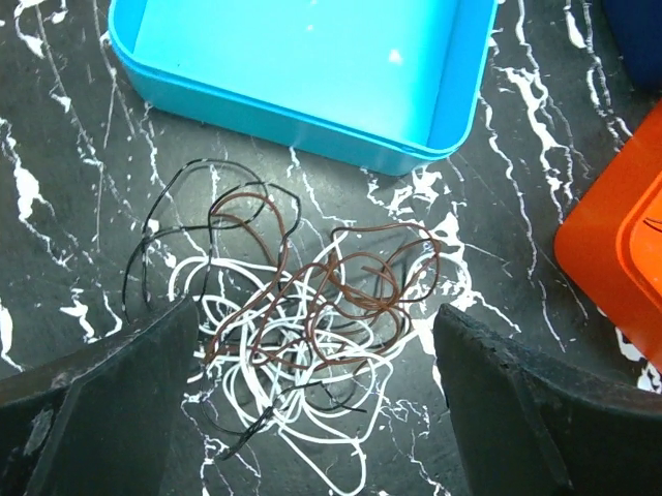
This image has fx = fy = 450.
(1) Given the spot at pixel (95,334) and the spot at pixel (520,147), return the one farther from the camera.
Solution: My answer is the spot at pixel (520,147).
(2) Guess how far the spot at pixel (220,389) is from the lens. [m]
Solution: Maybe 0.260 meters.
(3) Is the spot at pixel (66,375) less than 0.17 meters away from where the picture was taken? (Y/N)
Solution: Y
(4) Estimate depth: the spot at pixel (482,44). [m]
Solution: 0.239 meters or so.
(5) what's the real distance the spot at pixel (219,212) to the spot at pixel (220,389)
[m]
Solution: Around 0.104 meters.
(6) Compute the depth of the spot at pixel (219,212) in camera coordinates. [m]
Solution: The camera is 0.261 meters from the spot at pixel (219,212).
(7) Work out how far the spot at pixel (482,44) is from the spot at pixel (520,147). [m]
Solution: About 0.095 meters, straight-line.
